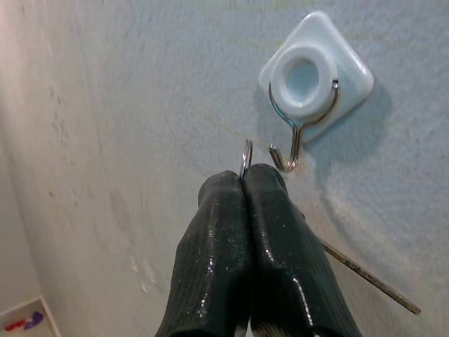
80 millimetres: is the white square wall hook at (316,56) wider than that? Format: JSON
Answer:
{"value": false}
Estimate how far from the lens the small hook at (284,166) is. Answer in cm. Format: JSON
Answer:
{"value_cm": 13.7}
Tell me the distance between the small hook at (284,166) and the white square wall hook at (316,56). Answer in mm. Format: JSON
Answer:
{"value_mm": 51}
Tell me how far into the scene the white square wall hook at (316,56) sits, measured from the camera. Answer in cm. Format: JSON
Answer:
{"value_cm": 10.8}
